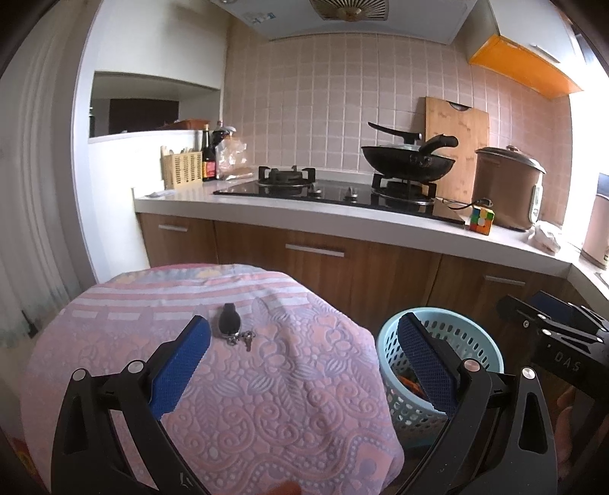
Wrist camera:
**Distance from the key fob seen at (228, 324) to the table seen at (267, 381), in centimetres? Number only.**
10.9

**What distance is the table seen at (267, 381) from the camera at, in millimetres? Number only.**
252

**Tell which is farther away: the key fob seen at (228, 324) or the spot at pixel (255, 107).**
spot at pixel (255, 107)

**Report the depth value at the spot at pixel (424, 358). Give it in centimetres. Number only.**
8.0

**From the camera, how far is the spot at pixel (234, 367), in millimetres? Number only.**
266

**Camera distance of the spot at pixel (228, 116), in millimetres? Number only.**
1054

